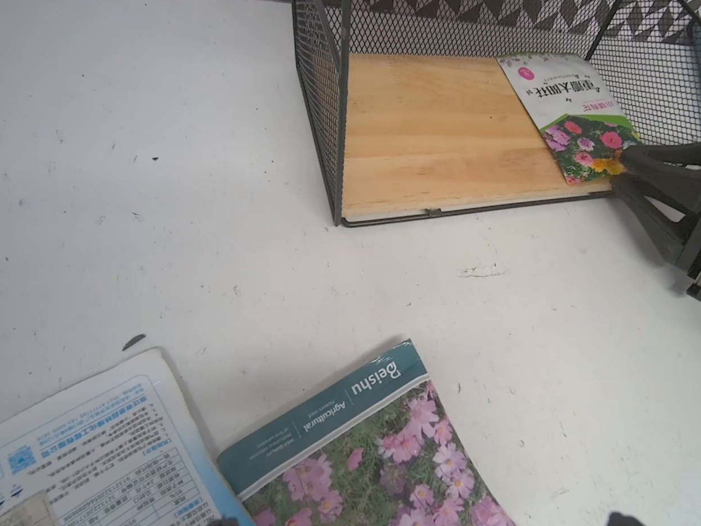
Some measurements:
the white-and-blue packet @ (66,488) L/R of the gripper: Left.
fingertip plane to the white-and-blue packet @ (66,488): 0.051 metres.
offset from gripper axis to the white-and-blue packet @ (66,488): 0.145 metres left, 0.052 metres down.
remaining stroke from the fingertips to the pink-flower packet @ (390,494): 0.064 metres.
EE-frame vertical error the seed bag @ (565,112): 0.079 metres up.
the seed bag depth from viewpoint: 0.351 metres.
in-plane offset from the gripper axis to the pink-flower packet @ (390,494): 0.005 metres left, 0.071 metres down.
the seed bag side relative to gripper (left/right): Right.
